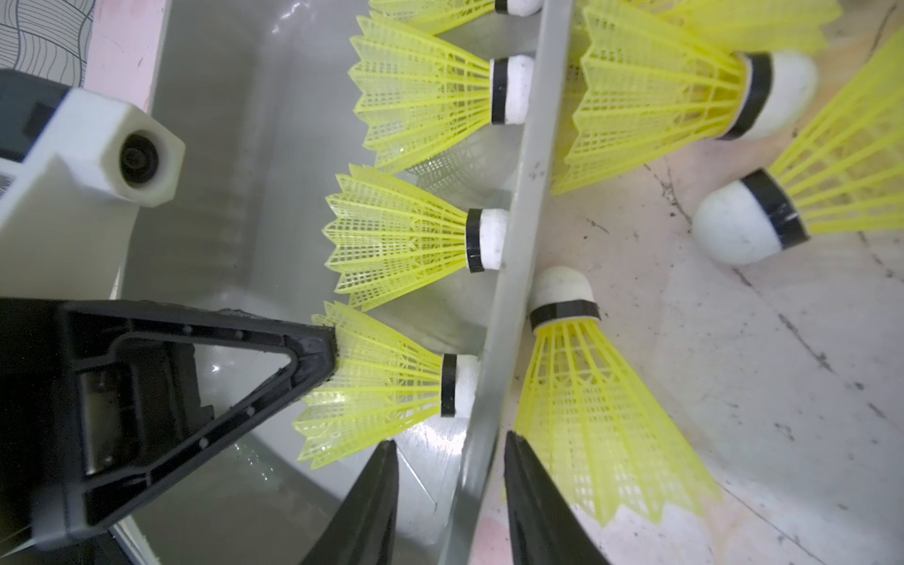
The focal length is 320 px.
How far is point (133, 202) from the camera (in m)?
0.128
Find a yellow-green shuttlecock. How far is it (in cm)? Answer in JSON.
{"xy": [403, 238], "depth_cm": 13.1}
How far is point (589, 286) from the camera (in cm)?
12.8
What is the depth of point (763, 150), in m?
0.116
